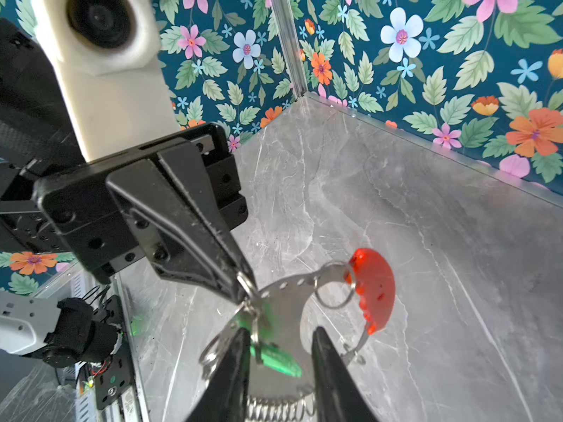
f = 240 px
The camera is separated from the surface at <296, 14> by 63 cm.
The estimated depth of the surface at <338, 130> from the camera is 62 cm.
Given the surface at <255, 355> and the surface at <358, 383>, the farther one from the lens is the surface at <358, 383>.
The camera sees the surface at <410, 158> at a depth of 51 cm.
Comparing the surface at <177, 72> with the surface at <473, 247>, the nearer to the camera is the surface at <473, 247>.
